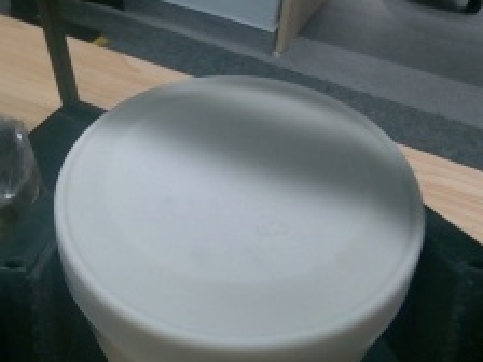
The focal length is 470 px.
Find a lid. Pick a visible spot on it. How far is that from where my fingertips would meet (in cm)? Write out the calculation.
Where the fingertips would meet: pixel (217, 212), depth ≈ 11.2 cm
Lid: pixel (240, 212), depth ≈ 7.3 cm
Forward = object depth − fingertip depth = 7.3 − 11.2 = -3.9 cm
Right of the fingertips ≈ 0.0 cm
Down from the fingertips ≈ -0.2 cm
Distance = √(forward² + right² + down²) = √((-3.9)² + 0.0² + (-0.2)²) = 3.9 cm
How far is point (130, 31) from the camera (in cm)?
180.3
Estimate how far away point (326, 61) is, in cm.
169.1
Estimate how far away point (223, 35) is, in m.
1.753
